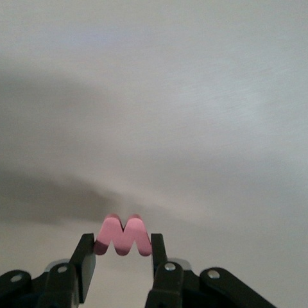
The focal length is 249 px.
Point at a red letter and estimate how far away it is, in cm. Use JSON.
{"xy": [122, 235], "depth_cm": 14.8}
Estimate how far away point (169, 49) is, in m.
0.176
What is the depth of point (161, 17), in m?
0.171
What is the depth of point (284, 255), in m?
0.231
